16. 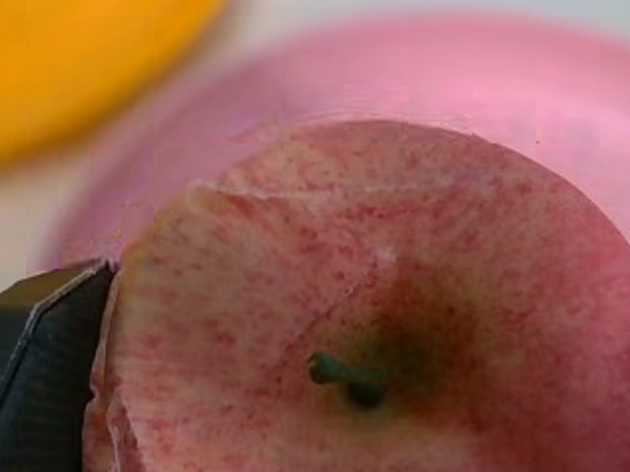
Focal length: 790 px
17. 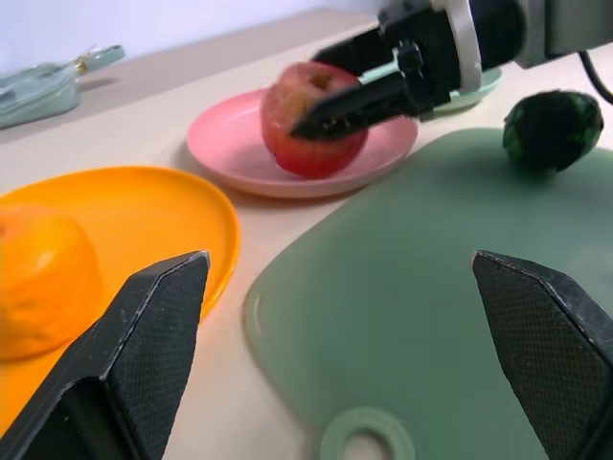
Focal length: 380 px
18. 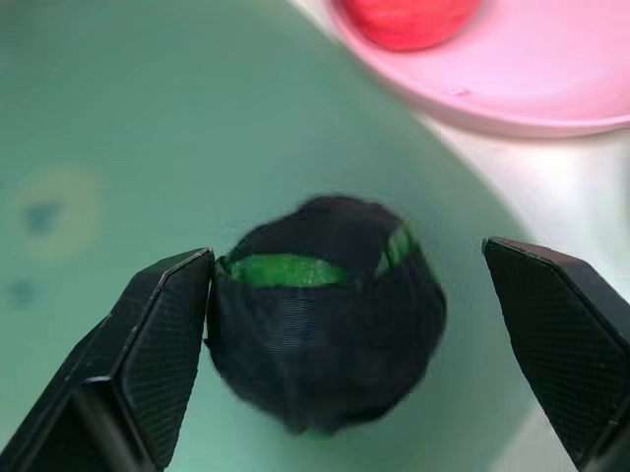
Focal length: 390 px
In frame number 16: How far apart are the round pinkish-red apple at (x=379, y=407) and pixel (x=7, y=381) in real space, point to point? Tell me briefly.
Close to 1.4 inches.
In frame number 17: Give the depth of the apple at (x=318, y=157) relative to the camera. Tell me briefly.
Roughly 10.1 inches from the viewpoint.
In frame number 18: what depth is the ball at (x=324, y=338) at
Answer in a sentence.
That's 3.0 inches.
